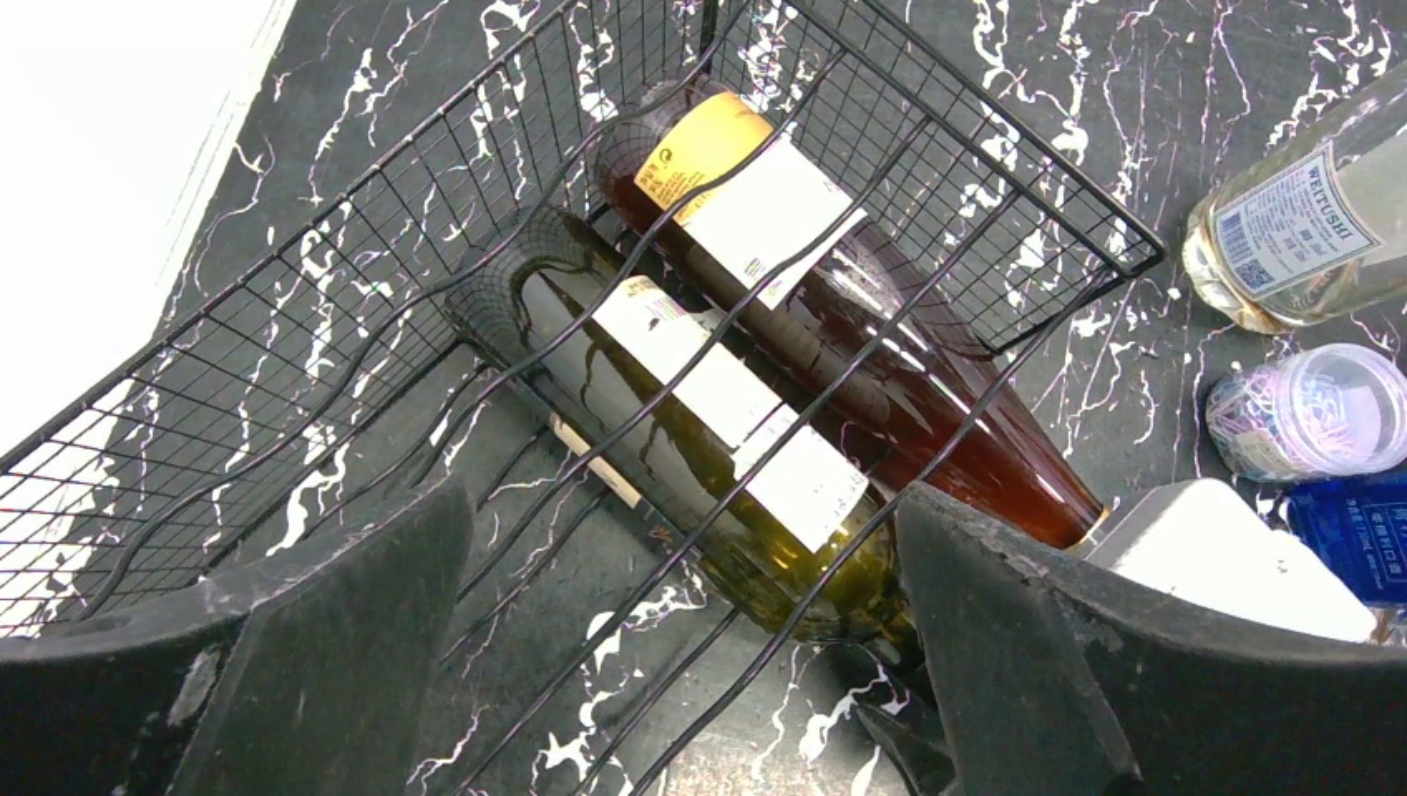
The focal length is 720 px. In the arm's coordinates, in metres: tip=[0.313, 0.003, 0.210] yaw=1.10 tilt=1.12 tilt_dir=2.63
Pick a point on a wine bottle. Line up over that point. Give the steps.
Wine bottle: at (818, 314)
Where the gripper would land: (654, 540)
Offset right in the image ≈ 0.064 m
Offset up in the image ≈ 0.086 m
Image right, in the arm's axes = (cos(yaw), sin(yaw)) = (cos(1.10), sin(1.10)) = (0.454, 0.891)
Image up, in the arm's axes = (-sin(yaw), cos(yaw)) = (-0.891, 0.454)
Move = offset right × image right + offset up × image up = 0.064 × (0.454, 0.891) + 0.086 × (-0.891, 0.454) = (-0.048, 0.096) m
Goal = tip + move = (0.313, 0.003) + (-0.048, 0.096) = (0.265, 0.099) m
Distance to move = √((-0.048)² + 0.096²) = 0.107 m
Already lined up (within 0.02 m)? 0.107 ≥ 0.02, so no
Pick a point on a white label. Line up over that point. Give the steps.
White label: at (1291, 231)
Where the gripper would land: (654, 540)
Offset right in the image ≈ 0.284 m
Offset up in the image ≈ 0.134 m
Image right, in the arm's axes = (cos(yaw), sin(yaw)) = (cos(1.10), sin(1.10)) = (0.454, 0.891)
Image up, in the arm's axes = (-sin(yaw), cos(yaw)) = (-0.891, 0.454)
Move = offset right × image right + offset up × image up = 0.284 × (0.454, 0.891) + 0.134 × (-0.891, 0.454) = (0.010, 0.314) m
Goal = tip + move = (0.313, 0.003) + (0.010, 0.314) = (0.323, 0.317) m
Distance to move = √(0.010² + 0.314²) = 0.314 m
Already lined up (within 0.02 m)? 0.314 ≥ 0.02, so no
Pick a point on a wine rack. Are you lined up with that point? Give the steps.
Wine rack: at (148, 485)
Where the gripper would land: (654, 540)
Offset right in the image ≈ -0.236 m
Offset up in the image ≈ 0.025 m
Image right, in the arm's axes = (cos(yaw), sin(yaw)) = (cos(1.10), sin(1.10)) = (0.454, 0.891)
Image up, in the arm's axes = (-sin(yaw), cos(yaw)) = (-0.891, 0.454)
Move = offset right × image right + offset up × image up = -0.236 × (0.454, 0.891) + 0.025 × (-0.891, 0.454) = (-0.129, -0.199) m
Goal = tip + move = (0.313, 0.003) + (-0.129, -0.199) = (0.184, -0.196) m
Distance to move = √((-0.129)² + (-0.199)²) = 0.237 m
Lined up (within 0.02 m)? 0.237 ≥ 0.02, so no
